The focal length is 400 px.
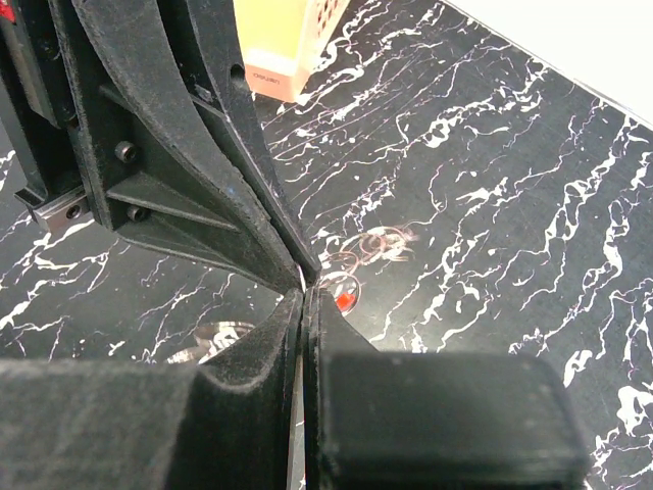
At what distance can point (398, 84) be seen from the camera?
47.5cm

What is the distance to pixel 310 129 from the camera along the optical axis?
44.8 centimetres

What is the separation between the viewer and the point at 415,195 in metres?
0.417

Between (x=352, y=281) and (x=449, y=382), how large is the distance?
1.139 feet

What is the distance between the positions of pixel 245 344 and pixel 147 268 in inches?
12.99

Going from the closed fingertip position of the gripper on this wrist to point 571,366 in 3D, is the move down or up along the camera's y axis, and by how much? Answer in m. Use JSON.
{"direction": "down", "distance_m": 0.088}

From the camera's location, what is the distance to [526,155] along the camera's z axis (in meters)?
0.439

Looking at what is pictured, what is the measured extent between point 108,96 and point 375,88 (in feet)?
1.323

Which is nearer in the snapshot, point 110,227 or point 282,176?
point 110,227

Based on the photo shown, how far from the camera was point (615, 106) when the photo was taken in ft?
1.535

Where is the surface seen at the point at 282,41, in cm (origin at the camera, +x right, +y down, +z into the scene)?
(-5.2, -23.9, 46.1)

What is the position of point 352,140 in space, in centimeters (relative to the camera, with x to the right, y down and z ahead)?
(2.8, -11.9, 44.2)

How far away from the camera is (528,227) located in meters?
0.405

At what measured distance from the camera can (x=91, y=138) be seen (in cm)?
12.2

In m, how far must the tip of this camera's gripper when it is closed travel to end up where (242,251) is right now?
0.029

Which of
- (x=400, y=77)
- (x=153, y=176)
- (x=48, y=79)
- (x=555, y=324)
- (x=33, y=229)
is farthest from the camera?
(x=400, y=77)

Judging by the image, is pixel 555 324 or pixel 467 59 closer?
pixel 555 324

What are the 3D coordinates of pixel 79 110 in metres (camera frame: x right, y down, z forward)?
(-0.072, -0.040, 0.116)

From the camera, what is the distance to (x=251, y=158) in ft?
0.451

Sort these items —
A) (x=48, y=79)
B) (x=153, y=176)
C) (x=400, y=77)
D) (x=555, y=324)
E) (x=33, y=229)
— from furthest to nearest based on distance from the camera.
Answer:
(x=400, y=77)
(x=33, y=229)
(x=555, y=324)
(x=153, y=176)
(x=48, y=79)

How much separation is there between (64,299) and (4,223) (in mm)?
113

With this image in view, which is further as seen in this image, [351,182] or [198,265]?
[351,182]

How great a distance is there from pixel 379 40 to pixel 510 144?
0.210 meters

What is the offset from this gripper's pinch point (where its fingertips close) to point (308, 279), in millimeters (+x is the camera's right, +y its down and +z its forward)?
(1, -5, 6)

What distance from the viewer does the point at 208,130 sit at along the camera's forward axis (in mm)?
131

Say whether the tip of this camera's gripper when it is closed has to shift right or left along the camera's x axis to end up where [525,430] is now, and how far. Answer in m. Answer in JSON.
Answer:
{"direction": "right", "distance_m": 0.024}

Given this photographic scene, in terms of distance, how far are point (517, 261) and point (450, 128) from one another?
0.168 metres
